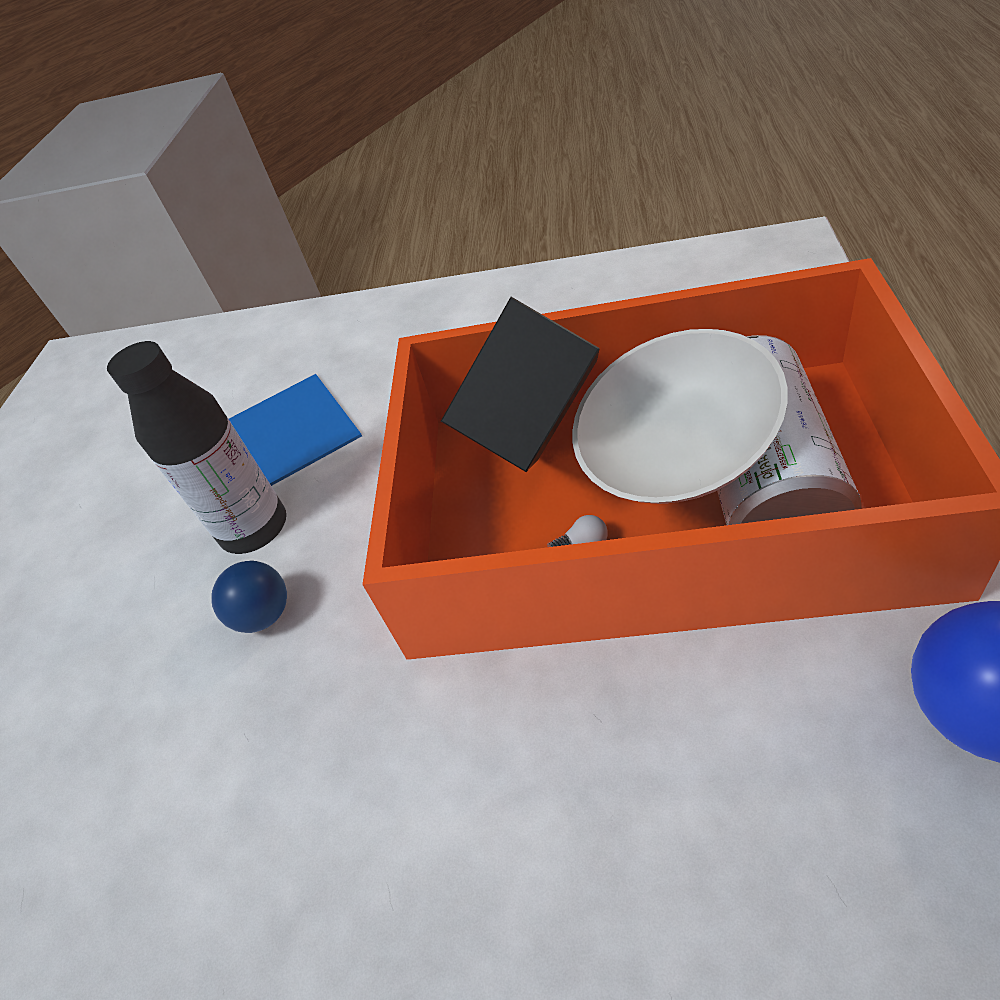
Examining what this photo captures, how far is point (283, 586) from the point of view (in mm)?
437

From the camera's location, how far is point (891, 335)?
1.345 ft

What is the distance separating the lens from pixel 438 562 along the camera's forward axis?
357mm

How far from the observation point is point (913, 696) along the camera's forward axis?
0.344 m

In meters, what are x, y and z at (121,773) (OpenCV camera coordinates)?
(-0.207, 0.150, 0.400)

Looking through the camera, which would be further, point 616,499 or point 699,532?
point 616,499

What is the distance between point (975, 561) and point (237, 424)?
50.2 centimetres

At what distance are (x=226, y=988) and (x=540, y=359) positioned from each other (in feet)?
1.067

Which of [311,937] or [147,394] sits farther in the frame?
[147,394]

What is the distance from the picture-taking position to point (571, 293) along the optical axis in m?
0.615

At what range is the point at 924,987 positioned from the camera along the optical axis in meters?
0.274

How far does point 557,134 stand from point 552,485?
110.19 inches

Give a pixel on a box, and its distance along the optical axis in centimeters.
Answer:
(521, 385), 38.3 centimeters

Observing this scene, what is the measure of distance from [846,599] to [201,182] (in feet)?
5.735

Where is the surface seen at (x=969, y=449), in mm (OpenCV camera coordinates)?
(218, -23, 340)

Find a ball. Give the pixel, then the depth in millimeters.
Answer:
(249, 596), 417 millimeters

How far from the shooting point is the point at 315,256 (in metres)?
2.604

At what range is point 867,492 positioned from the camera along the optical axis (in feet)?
1.383

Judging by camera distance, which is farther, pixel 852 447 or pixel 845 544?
pixel 852 447
